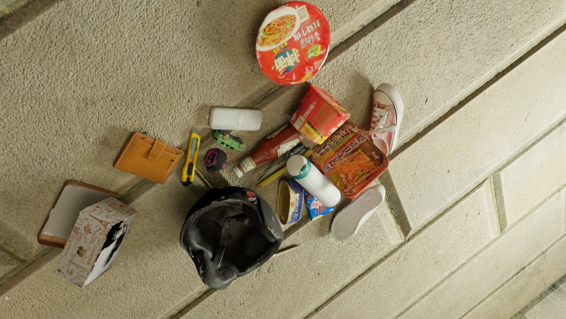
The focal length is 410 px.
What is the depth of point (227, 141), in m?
1.01
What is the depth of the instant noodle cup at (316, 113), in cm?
105.8
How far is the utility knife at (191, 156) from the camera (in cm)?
102.0
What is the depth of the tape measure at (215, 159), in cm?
103.0
